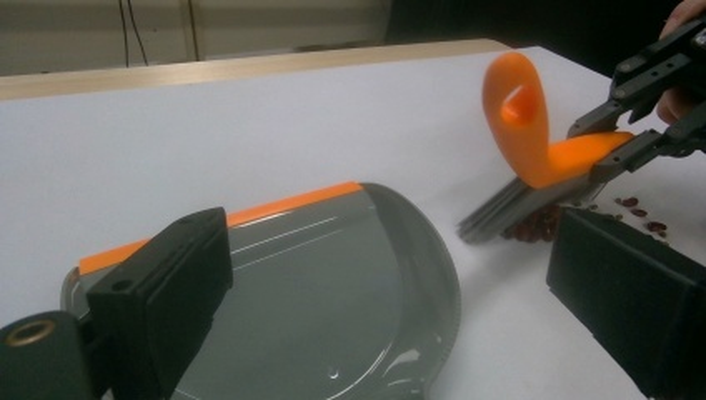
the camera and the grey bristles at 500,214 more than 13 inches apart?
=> no
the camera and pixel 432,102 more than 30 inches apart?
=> no
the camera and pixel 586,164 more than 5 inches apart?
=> yes
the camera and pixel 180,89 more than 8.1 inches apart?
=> yes
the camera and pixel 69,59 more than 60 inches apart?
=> no
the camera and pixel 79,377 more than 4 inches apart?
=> no
